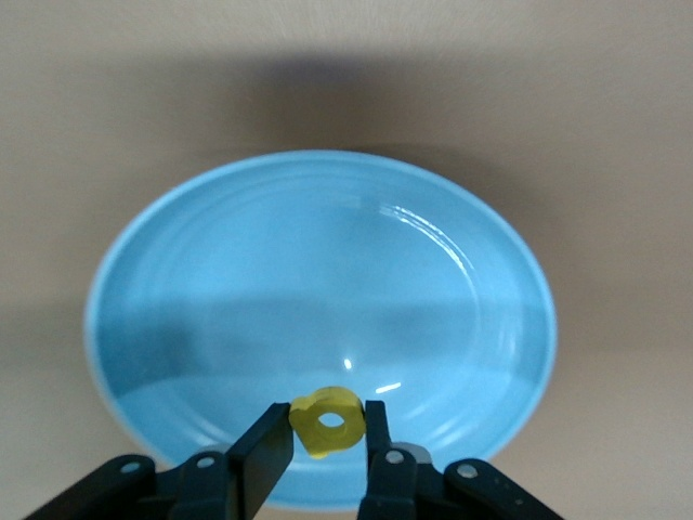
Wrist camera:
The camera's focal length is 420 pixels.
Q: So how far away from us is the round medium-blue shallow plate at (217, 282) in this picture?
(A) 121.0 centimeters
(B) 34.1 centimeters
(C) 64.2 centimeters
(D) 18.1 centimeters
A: (D) 18.1 centimeters
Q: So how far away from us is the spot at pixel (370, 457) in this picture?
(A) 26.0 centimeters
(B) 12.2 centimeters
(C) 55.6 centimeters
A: (B) 12.2 centimeters
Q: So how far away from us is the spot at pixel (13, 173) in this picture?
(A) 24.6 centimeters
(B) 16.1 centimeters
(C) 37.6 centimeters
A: (B) 16.1 centimeters
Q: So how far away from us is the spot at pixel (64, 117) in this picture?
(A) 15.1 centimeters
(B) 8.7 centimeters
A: (A) 15.1 centimeters
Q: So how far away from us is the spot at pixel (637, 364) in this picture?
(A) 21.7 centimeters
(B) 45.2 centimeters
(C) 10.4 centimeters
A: (A) 21.7 centimeters
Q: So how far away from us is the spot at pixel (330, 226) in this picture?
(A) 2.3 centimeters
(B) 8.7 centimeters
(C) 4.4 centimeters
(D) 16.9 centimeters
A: (D) 16.9 centimeters
